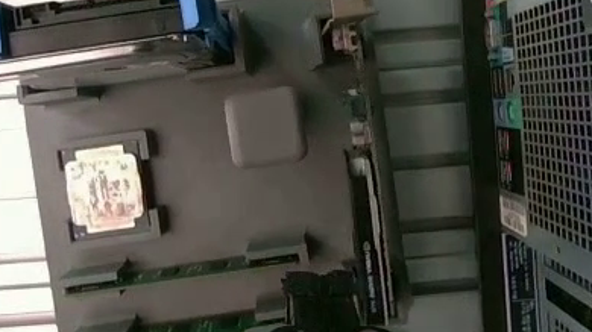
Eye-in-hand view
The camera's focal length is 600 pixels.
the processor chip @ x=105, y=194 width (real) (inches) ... 1.8
